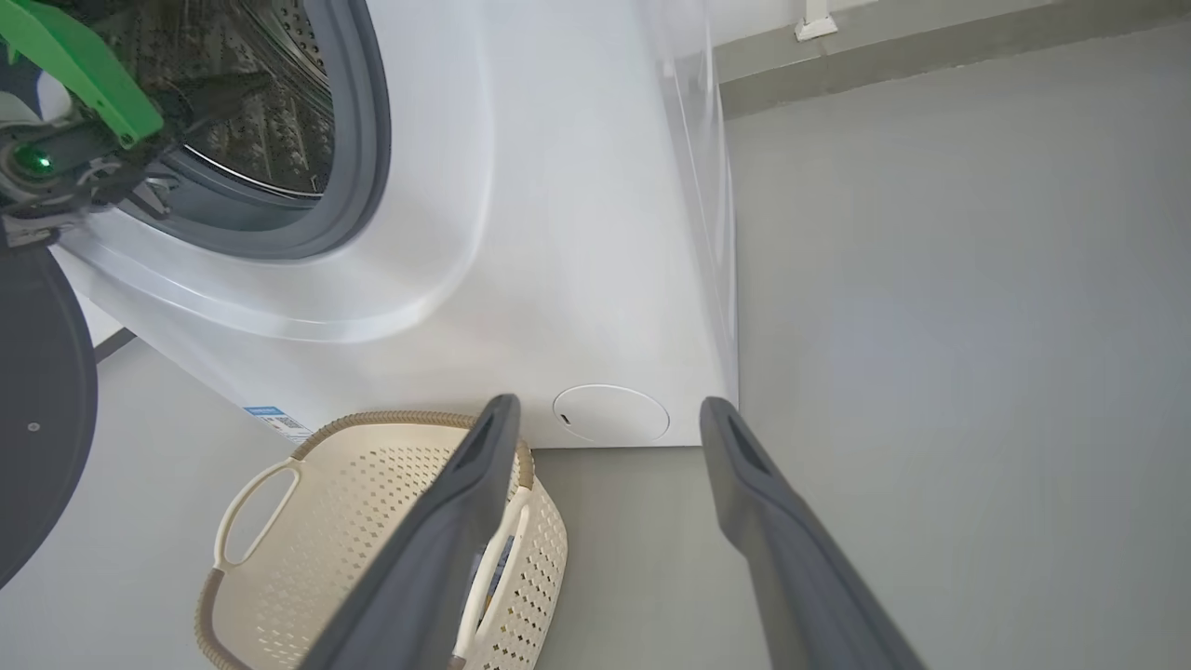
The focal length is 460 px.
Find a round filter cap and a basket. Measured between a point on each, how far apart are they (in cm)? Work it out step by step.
Round filter cap: pixel (608, 414), depth: about 40.6 cm
Basket: pixel (372, 521), depth: about 50.1 cm
Difference in the image plane: about 29.5 cm
Depth difference = 50.1 - 40.6 = 9.5 cm
Straight-line distance = sqrt(difference in the image plane^2 + depth difference^2) = sqrt(29.5^2 + 9.5^2) = 31.0 cm
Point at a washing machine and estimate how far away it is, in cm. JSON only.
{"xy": [557, 232], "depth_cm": 25.9}
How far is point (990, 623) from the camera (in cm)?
28.6
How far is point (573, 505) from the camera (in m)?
0.452
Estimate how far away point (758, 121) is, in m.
0.808
